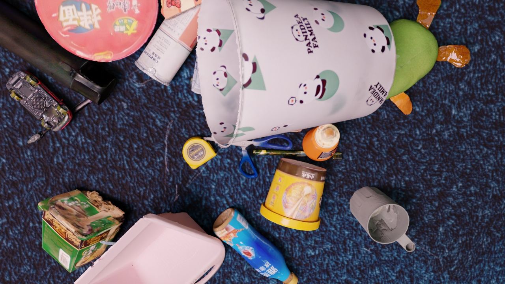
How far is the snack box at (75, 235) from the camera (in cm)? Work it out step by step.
Endpoints: (42, 220), (124, 220)
Actual span ≈ 15.2 cm
Span in pixels = 124 - 42 = 82 px
Focal length ≈ 360 px
Depth = focal length · actual span / span in pixels = 360 · 15.2 / 82 = 66.7 cm
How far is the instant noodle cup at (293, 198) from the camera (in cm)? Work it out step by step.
Endpoints: (303, 162), (287, 227)
Actual span ≈ 13.1 cm
Span in pixels = √((303 - 287)² + (227 - 162)²) = 67 px
Depth = focal length · actual span / span in pixels = 360 · 13.1 / 67 = 70.4 cm
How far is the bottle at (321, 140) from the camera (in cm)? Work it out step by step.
Endpoints: (302, 142), (338, 142)
Actual span ≈ 6.7 cm
Span in pixels = 338 - 302 = 36 px
Depth = focal length · actual span / span in pixels = 360 · 6.7 / 36 = 67.0 cm
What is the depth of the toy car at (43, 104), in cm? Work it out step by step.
Endpoints: (12, 76), (65, 125)
Actual span ≈ 13.2 cm
Span in pixels = √((65 - 12)² + (125 - 76)²) = 72 px
Depth = focal length · actual span / span in pixels = 360 · 13.2 / 72 = 66.0 cm
